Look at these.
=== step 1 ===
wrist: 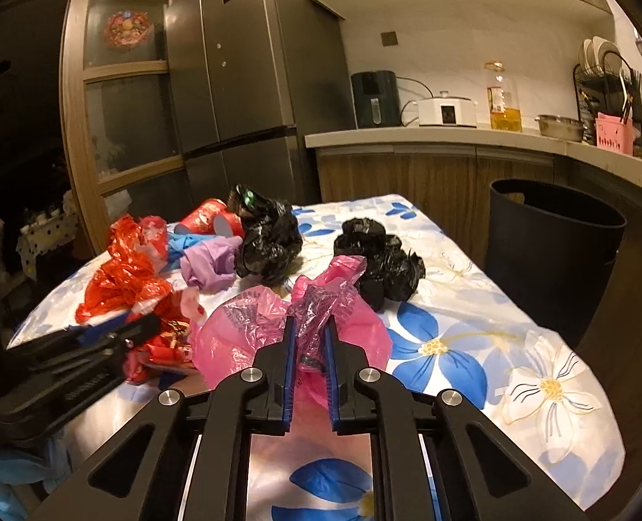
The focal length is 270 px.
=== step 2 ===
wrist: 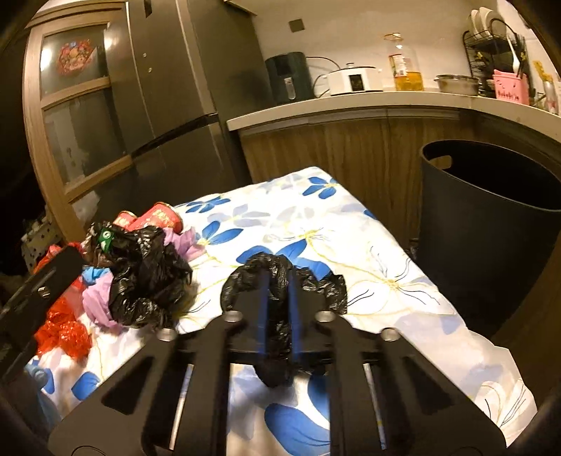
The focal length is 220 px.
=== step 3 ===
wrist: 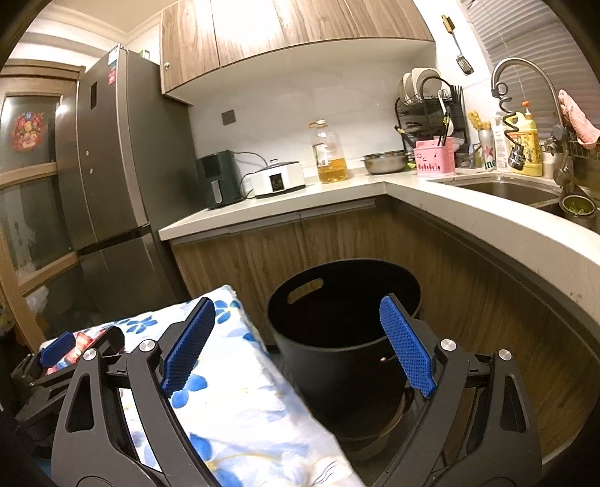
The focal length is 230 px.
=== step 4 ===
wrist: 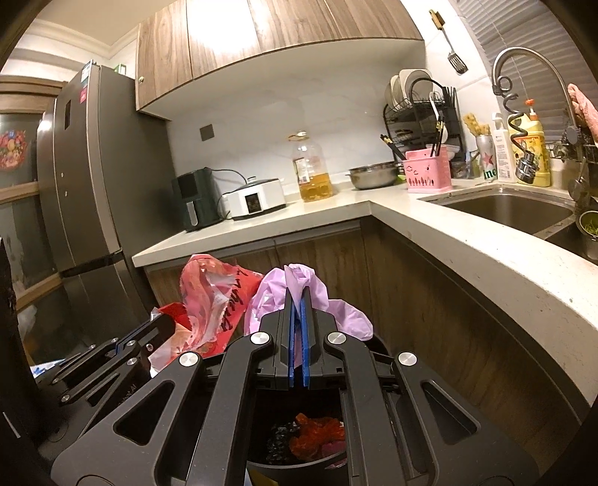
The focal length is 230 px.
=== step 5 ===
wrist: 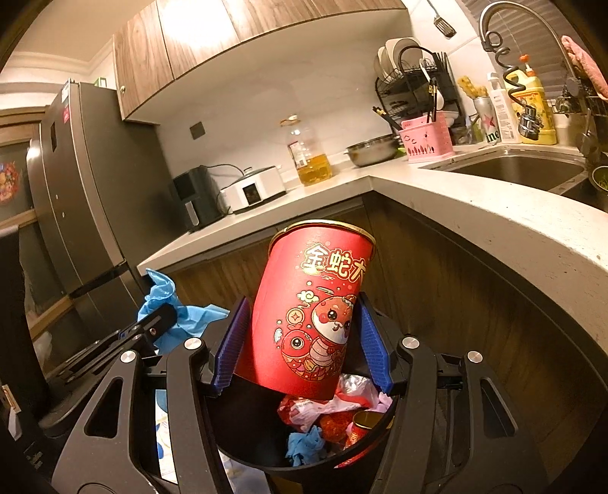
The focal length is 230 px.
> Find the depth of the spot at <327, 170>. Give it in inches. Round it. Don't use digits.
Thirty-nine inches
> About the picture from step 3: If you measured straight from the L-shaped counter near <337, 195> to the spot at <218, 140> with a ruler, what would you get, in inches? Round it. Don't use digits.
Thirty-seven inches
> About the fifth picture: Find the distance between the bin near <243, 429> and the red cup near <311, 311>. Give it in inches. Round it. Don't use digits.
Ten inches
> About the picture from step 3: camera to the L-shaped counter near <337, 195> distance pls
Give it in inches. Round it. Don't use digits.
Thirty-one inches
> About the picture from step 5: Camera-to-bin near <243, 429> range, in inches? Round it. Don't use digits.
Nine inches
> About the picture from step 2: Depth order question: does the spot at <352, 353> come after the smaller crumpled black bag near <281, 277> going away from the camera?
Nope
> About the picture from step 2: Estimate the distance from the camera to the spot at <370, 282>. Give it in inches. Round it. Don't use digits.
Six inches
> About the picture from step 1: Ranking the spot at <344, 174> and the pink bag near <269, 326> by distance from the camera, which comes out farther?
The spot at <344, 174>
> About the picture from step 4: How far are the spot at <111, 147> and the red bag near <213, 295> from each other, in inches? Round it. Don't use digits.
Forty inches
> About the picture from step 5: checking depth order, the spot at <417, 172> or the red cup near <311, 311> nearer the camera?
The red cup near <311, 311>
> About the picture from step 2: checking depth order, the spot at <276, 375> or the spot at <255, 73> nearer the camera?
The spot at <276, 375>
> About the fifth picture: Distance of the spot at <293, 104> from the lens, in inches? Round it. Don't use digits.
Forty-three inches
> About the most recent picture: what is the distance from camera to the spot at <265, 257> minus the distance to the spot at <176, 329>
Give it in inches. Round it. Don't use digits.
Twenty-five inches
